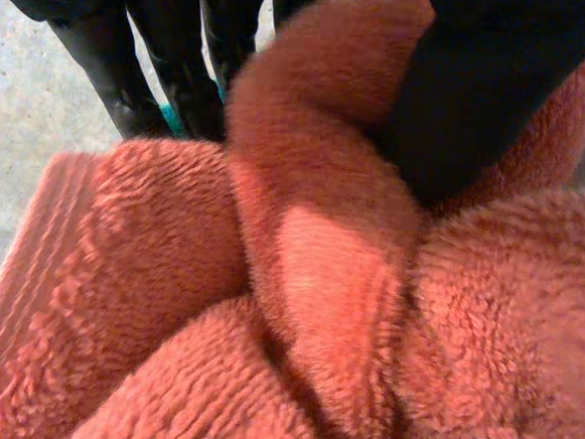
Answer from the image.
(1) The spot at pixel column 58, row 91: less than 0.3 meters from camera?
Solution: No.
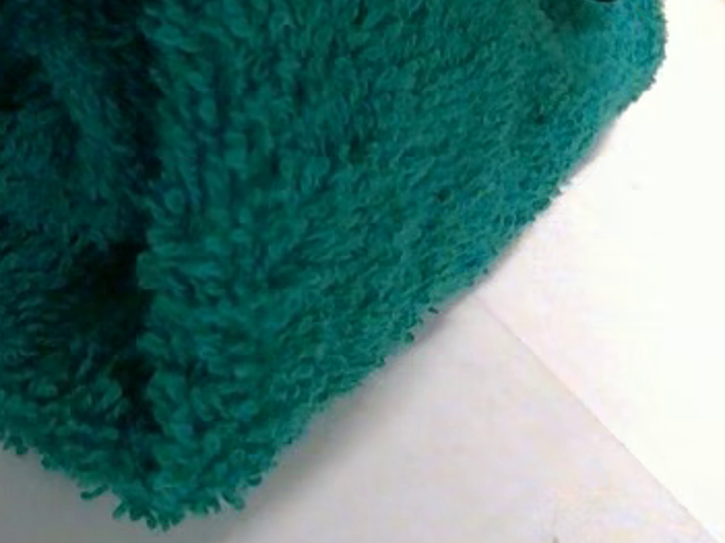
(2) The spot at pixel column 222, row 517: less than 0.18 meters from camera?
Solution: Yes.
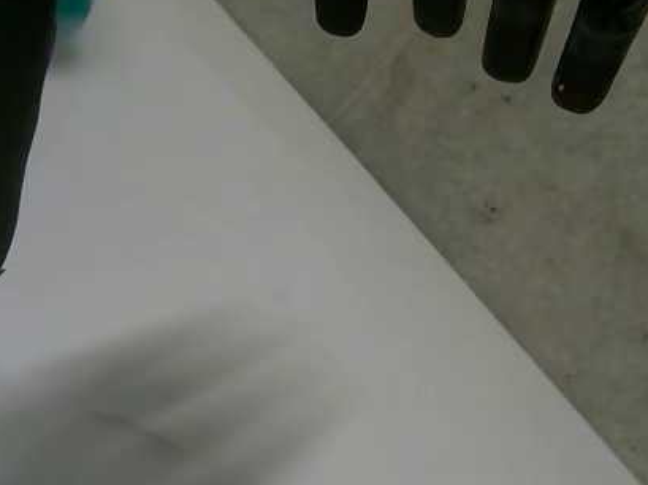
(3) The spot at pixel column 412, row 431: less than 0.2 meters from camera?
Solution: No.
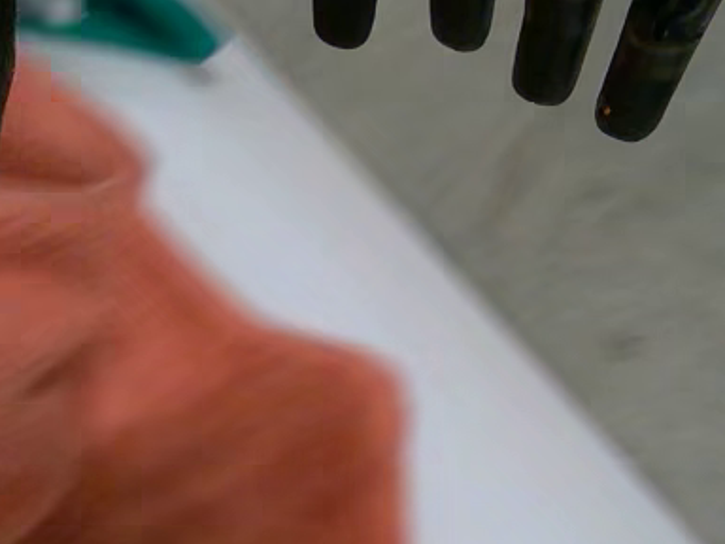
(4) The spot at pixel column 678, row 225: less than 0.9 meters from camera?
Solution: Yes.
